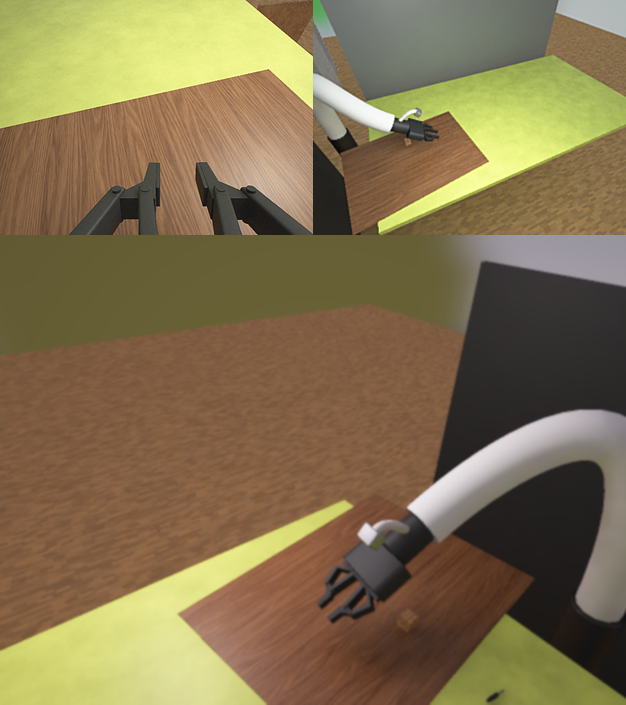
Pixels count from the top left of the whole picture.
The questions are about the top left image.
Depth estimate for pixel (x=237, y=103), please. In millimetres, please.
241 mm
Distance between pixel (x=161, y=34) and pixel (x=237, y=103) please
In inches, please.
8.3 in
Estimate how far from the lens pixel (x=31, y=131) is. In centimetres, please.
22.4 cm
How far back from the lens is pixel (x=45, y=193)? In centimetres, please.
17.8 cm
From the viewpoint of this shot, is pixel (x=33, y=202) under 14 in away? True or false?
true
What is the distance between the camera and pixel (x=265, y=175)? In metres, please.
0.182 m
